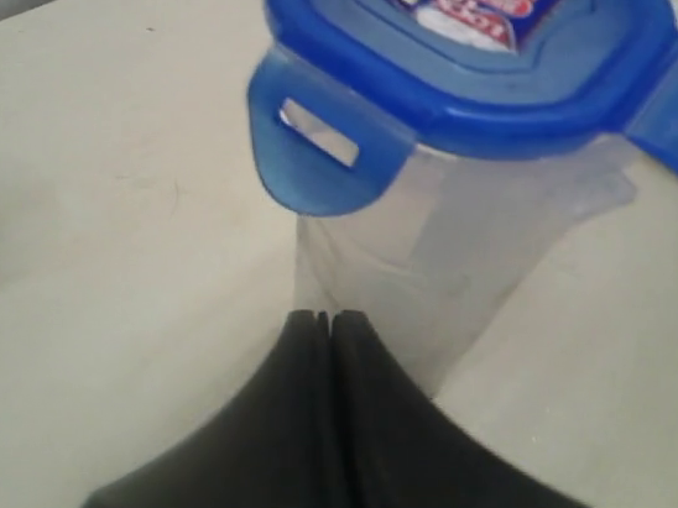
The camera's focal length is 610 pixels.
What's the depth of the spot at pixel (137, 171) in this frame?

32 centimetres.

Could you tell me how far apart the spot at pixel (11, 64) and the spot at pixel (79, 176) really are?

10 centimetres.

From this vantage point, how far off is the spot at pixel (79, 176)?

31 centimetres.

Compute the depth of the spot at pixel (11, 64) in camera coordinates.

35 centimetres.

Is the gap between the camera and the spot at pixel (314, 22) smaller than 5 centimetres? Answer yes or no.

No.

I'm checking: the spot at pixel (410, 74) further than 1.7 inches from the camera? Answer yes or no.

Yes.

